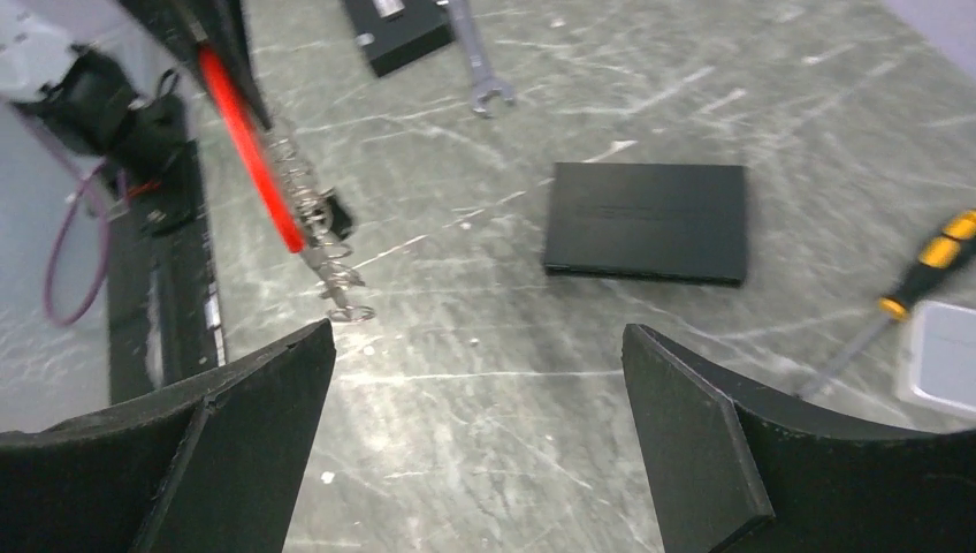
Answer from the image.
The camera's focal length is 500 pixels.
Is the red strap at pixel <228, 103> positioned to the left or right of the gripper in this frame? left
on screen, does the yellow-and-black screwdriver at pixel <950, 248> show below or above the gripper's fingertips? above
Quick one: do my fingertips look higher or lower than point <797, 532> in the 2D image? higher
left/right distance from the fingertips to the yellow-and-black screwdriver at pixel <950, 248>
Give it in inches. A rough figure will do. right 13 in
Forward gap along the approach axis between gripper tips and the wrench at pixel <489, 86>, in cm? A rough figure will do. around 40 cm
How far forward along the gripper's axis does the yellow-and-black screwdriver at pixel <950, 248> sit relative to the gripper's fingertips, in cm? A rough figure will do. around 16 cm
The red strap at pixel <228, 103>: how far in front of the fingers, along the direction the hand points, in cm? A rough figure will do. around 10 cm
